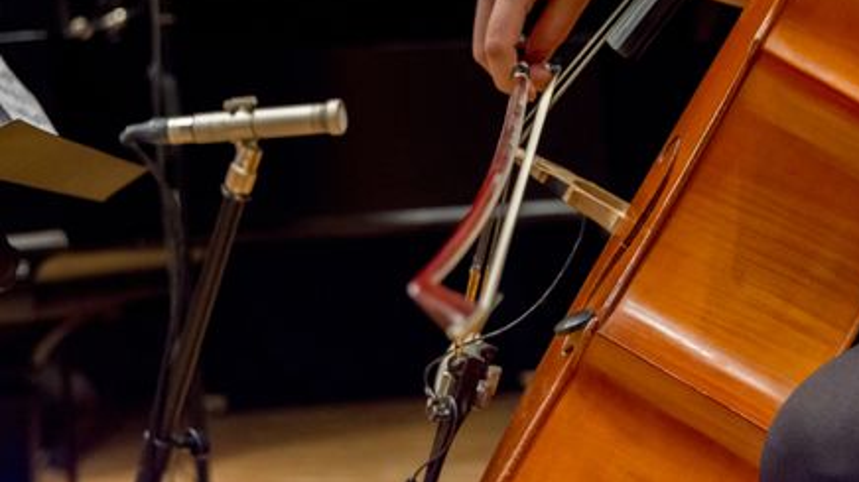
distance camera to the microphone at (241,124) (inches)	60.4
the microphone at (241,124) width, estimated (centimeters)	2.4
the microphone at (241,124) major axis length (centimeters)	17.0
